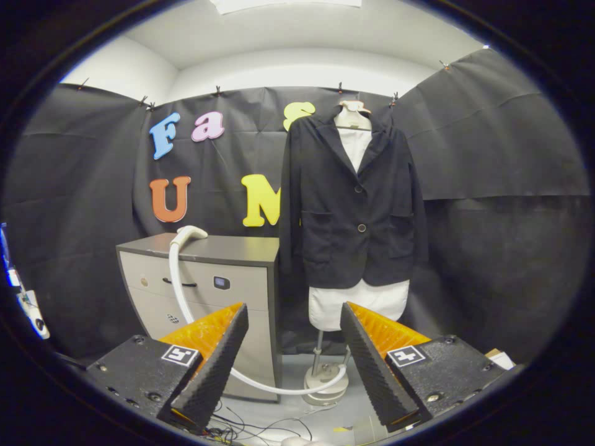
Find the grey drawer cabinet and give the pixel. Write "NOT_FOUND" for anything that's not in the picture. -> (x=219, y=273)
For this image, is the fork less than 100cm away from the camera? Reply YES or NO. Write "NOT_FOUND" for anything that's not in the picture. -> NOT_FOUND
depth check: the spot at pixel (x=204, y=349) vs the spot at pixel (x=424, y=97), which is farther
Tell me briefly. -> Probably the spot at pixel (x=424, y=97).
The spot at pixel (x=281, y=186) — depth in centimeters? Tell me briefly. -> 60.3cm from the camera.
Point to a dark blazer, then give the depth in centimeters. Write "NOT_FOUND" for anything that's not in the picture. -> (x=352, y=198), 54.3cm
